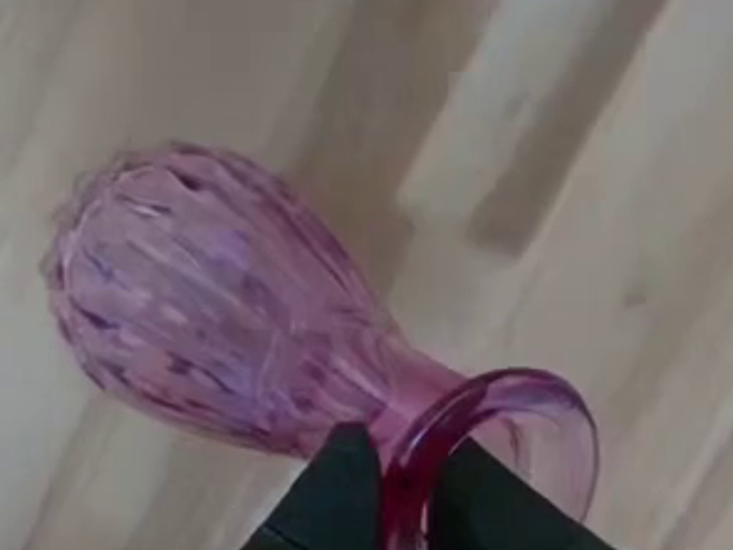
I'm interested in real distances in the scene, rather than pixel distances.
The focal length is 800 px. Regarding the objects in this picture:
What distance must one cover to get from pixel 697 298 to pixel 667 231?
24 mm

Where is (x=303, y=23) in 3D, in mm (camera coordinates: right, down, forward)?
(-20, -76, 248)

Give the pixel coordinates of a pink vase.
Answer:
(256,338)

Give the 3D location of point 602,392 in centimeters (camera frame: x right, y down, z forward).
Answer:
(7.7, 3.9, 26.4)

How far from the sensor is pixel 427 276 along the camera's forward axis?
0.842 ft

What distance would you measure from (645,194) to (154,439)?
6.91 inches

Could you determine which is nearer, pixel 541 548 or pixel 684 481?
pixel 541 548

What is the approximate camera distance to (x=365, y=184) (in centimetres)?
25.3

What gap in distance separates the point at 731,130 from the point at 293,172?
0.455 ft

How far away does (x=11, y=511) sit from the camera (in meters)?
0.253

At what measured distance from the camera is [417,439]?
0.099 metres

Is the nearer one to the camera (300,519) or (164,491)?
(300,519)

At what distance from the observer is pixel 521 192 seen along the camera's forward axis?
0.257 meters

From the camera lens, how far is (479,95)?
253mm

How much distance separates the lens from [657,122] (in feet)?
0.846

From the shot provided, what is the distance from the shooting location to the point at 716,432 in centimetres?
26.7

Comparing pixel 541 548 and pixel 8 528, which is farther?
pixel 8 528

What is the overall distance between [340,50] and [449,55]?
3.3 centimetres
